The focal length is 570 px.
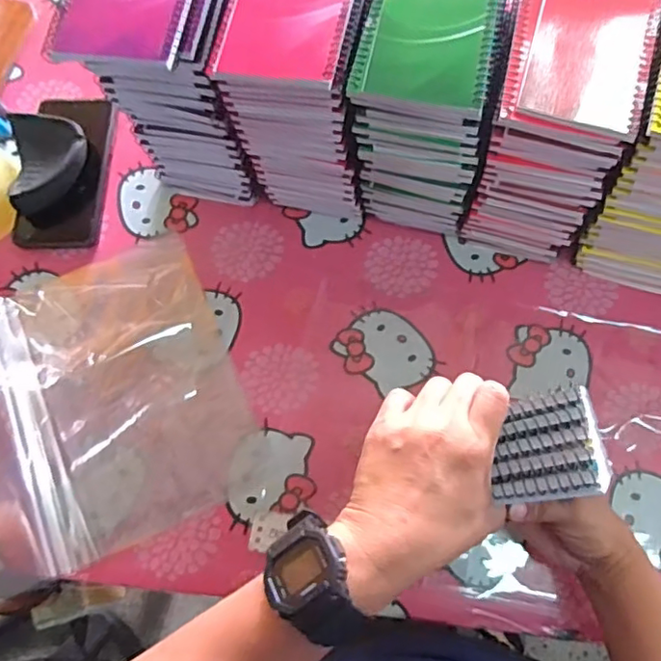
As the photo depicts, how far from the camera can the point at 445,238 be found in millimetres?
547

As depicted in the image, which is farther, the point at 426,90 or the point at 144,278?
the point at 144,278

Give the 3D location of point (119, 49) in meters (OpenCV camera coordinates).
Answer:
(-0.135, -0.187, 0.412)

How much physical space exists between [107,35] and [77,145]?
0.20m

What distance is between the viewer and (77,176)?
0.59 metres

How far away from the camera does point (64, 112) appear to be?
63.4cm

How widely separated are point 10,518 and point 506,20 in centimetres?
54.4

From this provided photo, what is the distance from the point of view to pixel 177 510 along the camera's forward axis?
19.64 inches

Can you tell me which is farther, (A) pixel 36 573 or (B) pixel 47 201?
(B) pixel 47 201

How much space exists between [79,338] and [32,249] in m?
0.11

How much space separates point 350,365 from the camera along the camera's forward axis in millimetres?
520

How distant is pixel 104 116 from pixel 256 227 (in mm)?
187

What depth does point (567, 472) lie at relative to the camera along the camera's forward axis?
301mm

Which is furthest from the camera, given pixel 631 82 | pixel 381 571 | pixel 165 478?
pixel 165 478

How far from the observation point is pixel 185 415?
1.728 feet

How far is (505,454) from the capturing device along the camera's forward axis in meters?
0.32

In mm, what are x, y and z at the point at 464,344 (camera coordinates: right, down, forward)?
(125, 13, 509)

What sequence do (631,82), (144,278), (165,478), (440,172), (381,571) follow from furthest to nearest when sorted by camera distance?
(144,278) → (165,478) → (440,172) → (631,82) → (381,571)

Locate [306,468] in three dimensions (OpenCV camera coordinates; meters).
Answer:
(-0.016, 0.118, 0.495)

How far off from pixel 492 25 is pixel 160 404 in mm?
409

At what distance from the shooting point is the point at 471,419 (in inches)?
12.25

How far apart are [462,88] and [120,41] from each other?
0.23m

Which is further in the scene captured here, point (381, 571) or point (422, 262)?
point (422, 262)
